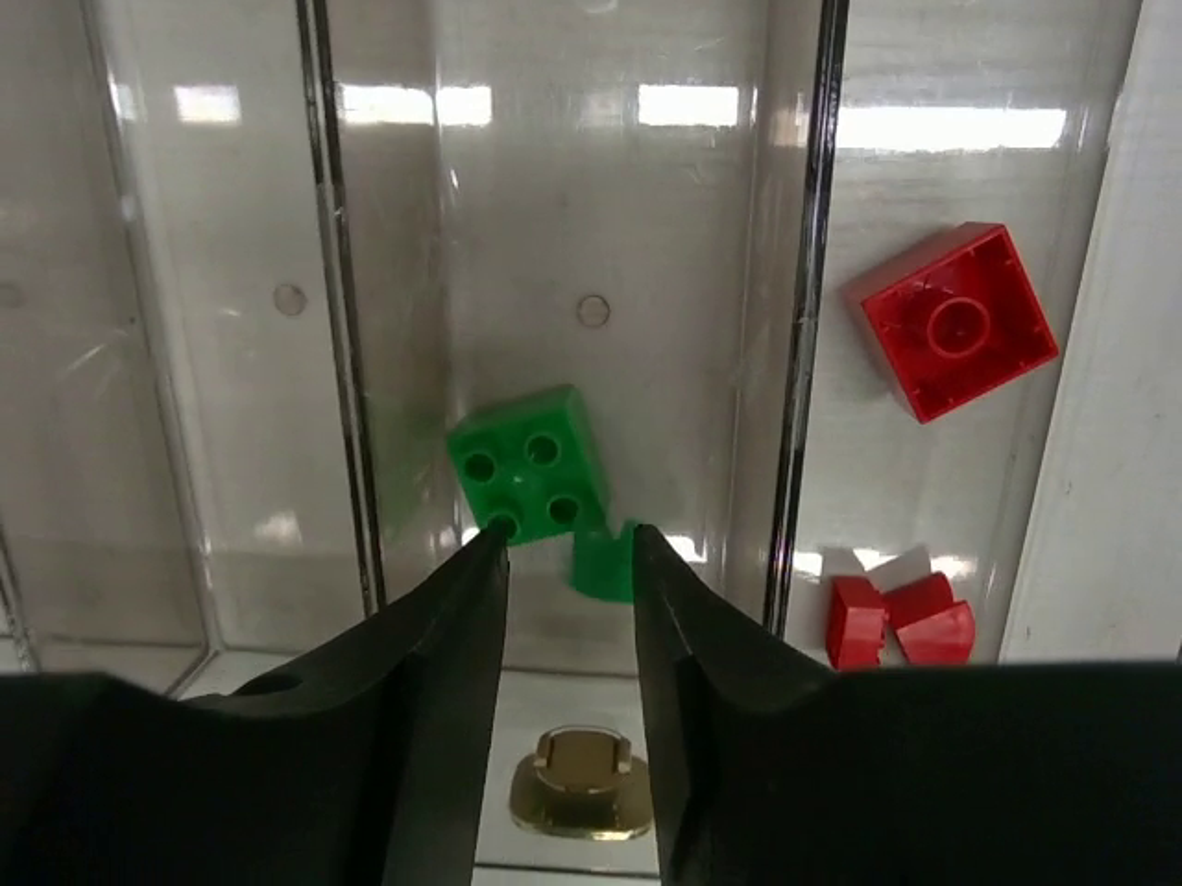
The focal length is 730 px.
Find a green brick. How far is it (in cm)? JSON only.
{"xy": [523, 453], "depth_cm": 17.1}
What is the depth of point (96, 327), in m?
0.177
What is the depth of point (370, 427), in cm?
13.5
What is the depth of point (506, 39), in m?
0.164
